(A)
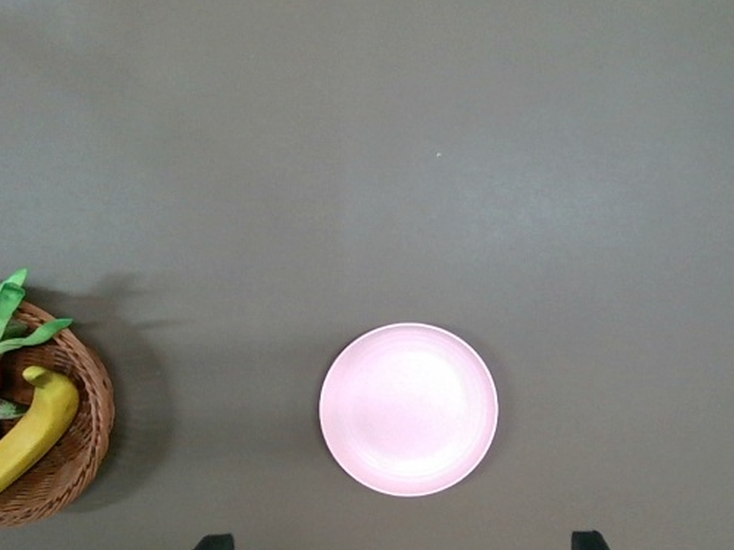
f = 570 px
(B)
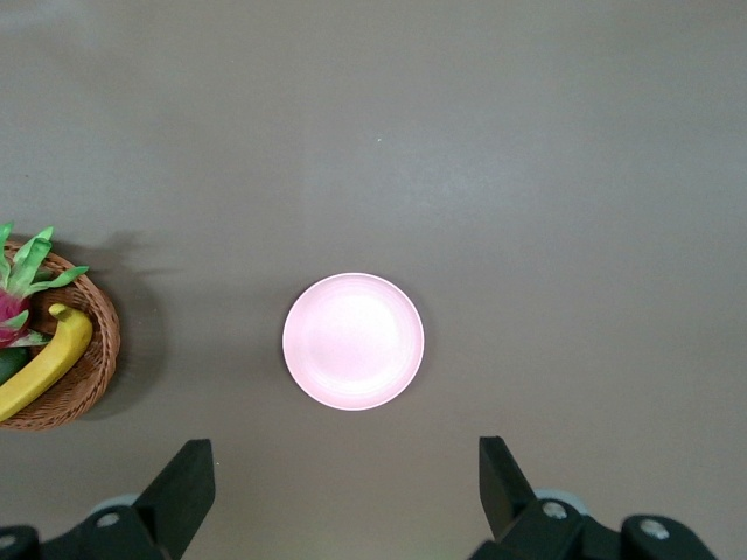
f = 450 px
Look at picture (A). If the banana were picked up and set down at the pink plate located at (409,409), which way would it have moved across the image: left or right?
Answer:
right
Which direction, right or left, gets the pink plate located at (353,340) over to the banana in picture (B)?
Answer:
left
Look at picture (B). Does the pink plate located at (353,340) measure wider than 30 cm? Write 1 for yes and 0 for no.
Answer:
0
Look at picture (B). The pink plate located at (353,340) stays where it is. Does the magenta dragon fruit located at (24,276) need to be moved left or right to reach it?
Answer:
right
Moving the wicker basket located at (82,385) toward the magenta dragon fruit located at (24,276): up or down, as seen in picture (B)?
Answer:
up
